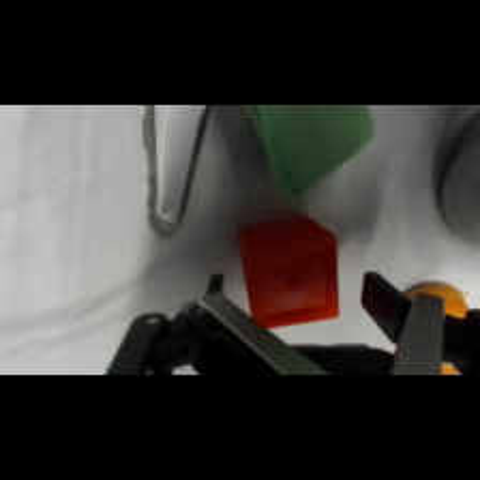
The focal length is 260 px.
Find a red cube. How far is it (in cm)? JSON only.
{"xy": [288, 268], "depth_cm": 15.6}
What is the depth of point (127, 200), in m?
0.183
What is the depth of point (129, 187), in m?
0.181
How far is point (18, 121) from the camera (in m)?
0.164
